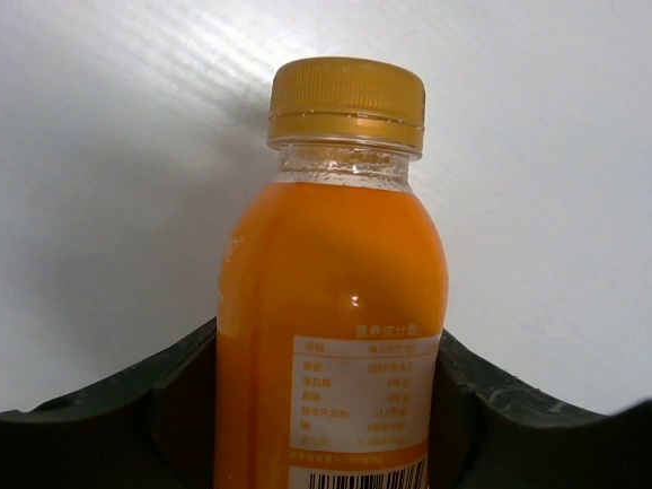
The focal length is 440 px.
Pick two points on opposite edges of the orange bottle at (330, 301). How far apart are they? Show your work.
True size ≈ 5.4 cm
Opposite edges: (221, 294), (444, 309)
Size in pixels = √((444 - 221)² + (309 - 294)²) = 224 px
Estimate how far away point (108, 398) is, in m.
0.078
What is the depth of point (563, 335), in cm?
25.1
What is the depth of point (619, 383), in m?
0.280
